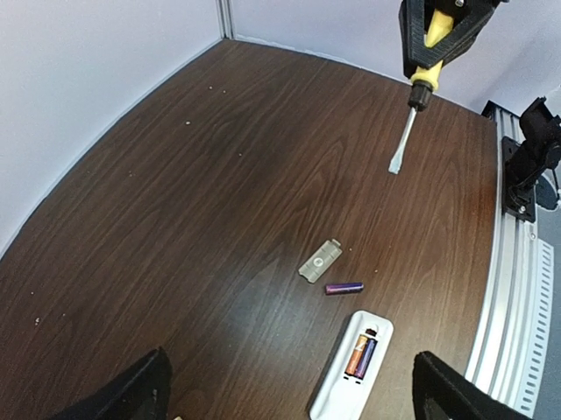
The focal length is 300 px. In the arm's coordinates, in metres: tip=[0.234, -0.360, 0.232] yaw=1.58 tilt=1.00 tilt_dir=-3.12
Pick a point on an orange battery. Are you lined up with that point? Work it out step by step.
Orange battery: at (361, 343)
Where the gripper would land if lowered straight down: (293, 382)
Offset right in the picture ≈ 0.071 m
Offset up in the picture ≈ 0.038 m
Picture right, in the arm's axes = (cos(yaw), sin(yaw)) = (cos(1.58), sin(1.58)) = (-0.009, 1.000)
Picture up, in the arm's axes = (-sin(yaw), cos(yaw)) = (-1.000, -0.009)
Move = offset right · picture right + offset up · picture up = 0.071 · (-0.009, 1.000) + 0.038 · (-1.000, -0.009) = (-0.039, 0.071) m
New position = tip + move = (0.234, -0.360) + (-0.039, 0.071) = (0.195, -0.289) m
Length of the move = √((-0.039)² + 0.071²) = 0.081 m
Lined up (within 0.02 m)? 0.081 ≥ 0.02, so no
